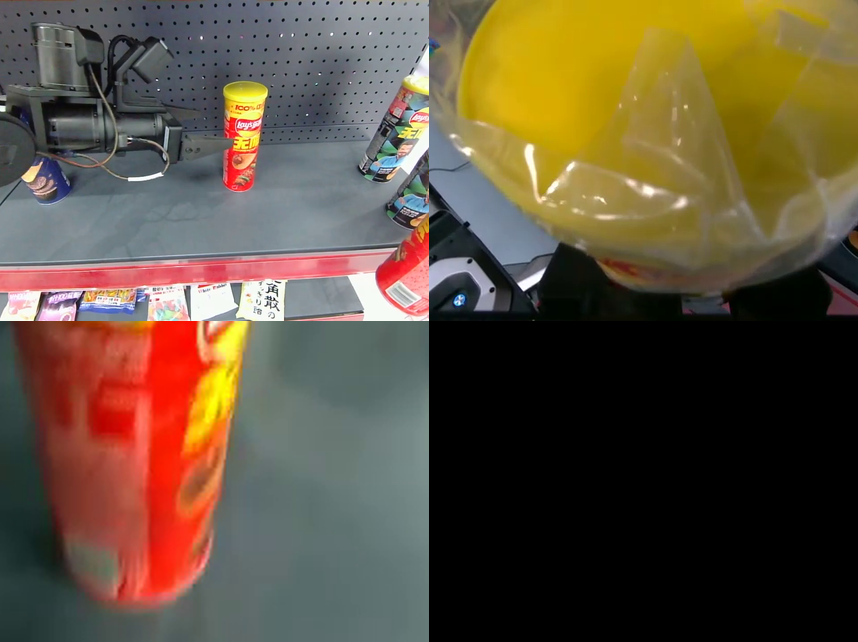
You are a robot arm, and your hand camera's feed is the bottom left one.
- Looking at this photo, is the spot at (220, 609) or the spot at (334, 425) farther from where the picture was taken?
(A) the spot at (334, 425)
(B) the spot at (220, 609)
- A
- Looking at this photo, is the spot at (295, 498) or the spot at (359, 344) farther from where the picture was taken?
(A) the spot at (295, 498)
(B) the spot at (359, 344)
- B
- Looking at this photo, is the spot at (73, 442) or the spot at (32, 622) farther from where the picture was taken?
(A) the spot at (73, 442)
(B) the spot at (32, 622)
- B
